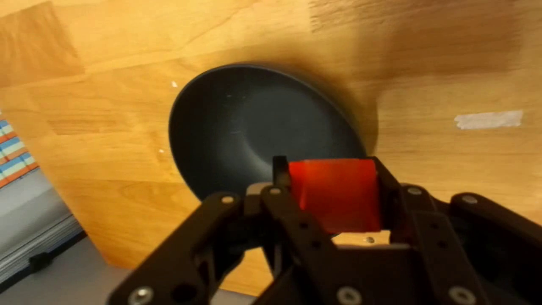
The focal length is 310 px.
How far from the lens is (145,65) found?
0.322 meters

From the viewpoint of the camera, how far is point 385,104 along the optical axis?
0.251m

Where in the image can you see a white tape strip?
(489, 120)

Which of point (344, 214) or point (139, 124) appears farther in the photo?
point (139, 124)

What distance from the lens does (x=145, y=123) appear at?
367 millimetres

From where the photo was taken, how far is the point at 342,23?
23.1 cm

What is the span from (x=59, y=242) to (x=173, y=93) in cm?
56.2

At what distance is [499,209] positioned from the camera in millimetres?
114

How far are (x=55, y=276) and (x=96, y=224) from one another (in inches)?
7.72

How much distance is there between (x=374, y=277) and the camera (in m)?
0.084

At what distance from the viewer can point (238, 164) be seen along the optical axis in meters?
0.326

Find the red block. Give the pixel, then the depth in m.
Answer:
[336, 195], 0.142 m

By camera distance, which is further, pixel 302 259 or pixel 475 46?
pixel 475 46

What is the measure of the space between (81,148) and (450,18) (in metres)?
0.462

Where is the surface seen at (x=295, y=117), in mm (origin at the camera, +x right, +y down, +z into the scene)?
(21, -33, 283)

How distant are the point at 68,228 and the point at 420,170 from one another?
73.5 centimetres

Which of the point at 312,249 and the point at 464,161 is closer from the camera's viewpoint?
the point at 312,249

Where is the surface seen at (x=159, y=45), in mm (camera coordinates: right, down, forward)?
(-109, -106, 302)

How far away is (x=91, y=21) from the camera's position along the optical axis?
318 millimetres
